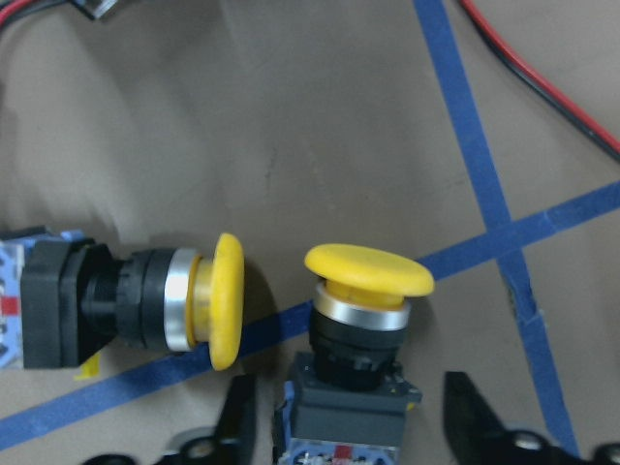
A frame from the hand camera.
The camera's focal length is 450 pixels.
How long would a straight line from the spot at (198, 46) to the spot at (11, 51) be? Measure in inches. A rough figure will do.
about 2 in
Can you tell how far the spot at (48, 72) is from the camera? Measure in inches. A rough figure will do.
about 5 in
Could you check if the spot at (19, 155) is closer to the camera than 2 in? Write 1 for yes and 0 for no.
0
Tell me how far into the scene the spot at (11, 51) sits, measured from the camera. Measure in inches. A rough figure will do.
about 5 in
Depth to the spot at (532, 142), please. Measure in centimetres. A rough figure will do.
about 16 cm
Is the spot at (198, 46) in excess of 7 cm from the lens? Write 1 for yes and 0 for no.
1
